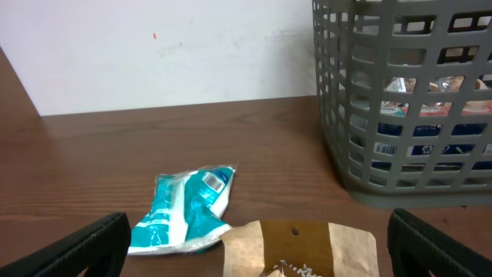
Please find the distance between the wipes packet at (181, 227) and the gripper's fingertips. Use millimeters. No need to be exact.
186 mm
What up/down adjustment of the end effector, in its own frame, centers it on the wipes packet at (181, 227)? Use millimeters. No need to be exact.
down: 124 mm
